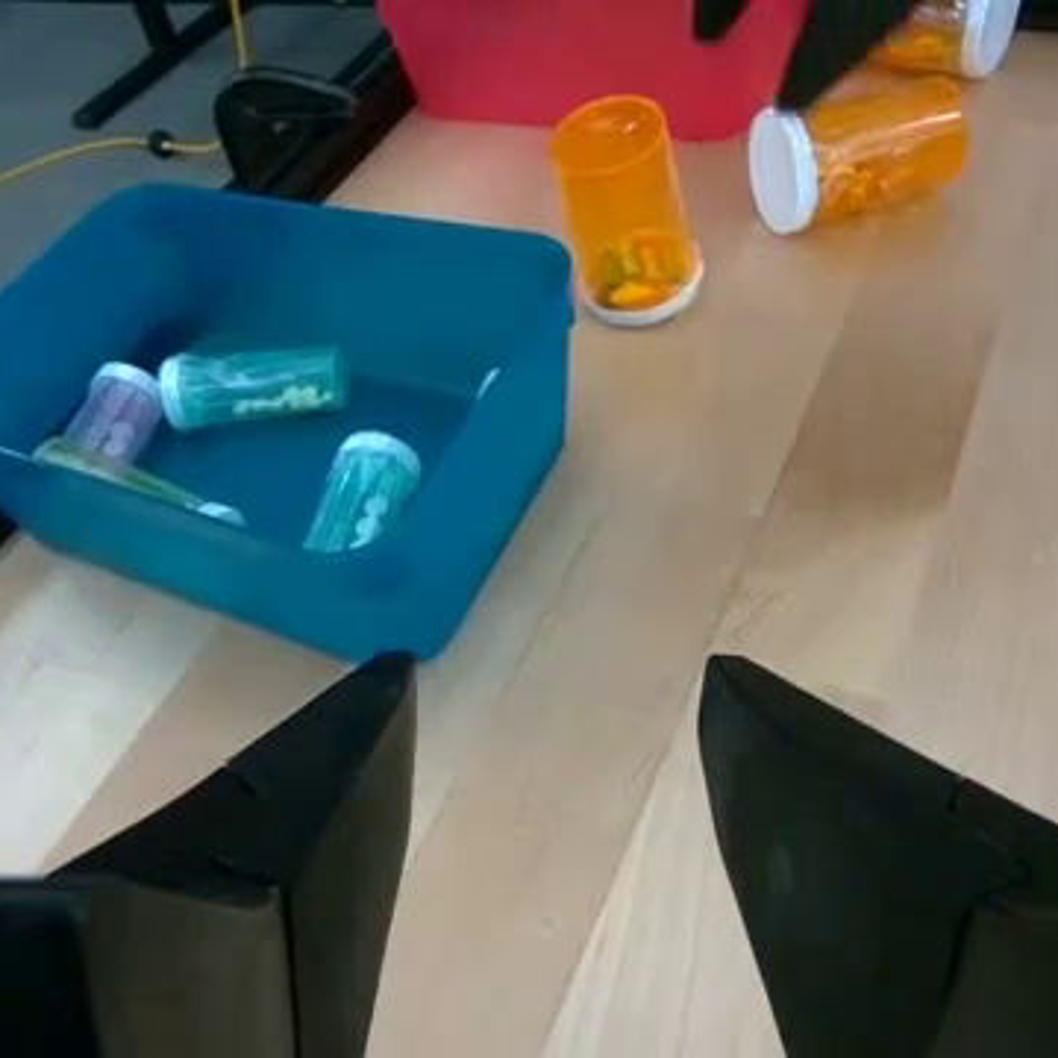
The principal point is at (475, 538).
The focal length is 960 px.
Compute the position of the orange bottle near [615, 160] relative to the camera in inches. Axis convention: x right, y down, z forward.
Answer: (1.9, -5.0, 12.7)
